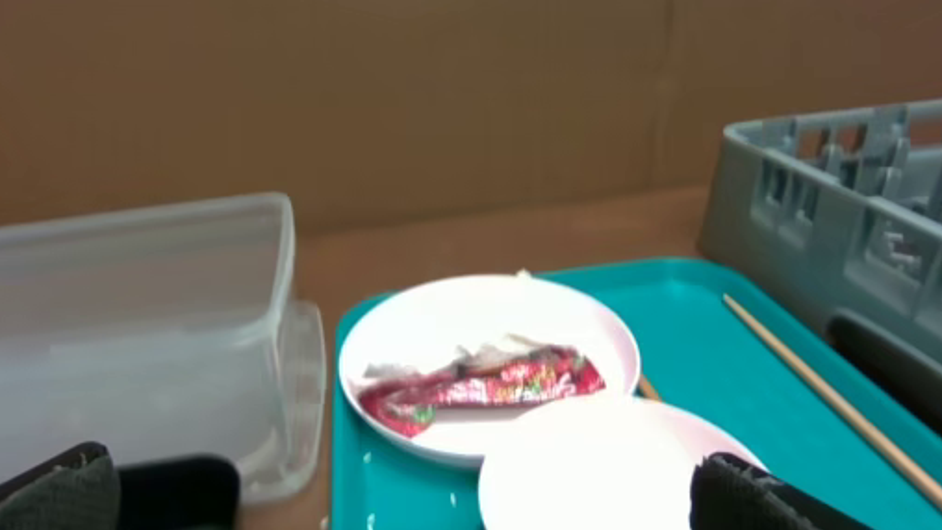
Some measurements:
The white plate at (x=453, y=312) sideways from the fingers: how far? Answer in cm. Digits only. Positive means right.
Answer: +3.2
Gripper needs to go left or right to reach the shiny crinkled red wrapper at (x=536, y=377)?
Answer: right
Distance the end effector must still advance to come level with the shiny crinkled red wrapper? Answer in cm. Digits only.
Answer: 21.4
From the fingertips, how far forward (along the gripper axis) is the white plate at (x=453, y=312)? Answer in cm. Digits only.
Answer: 31.5
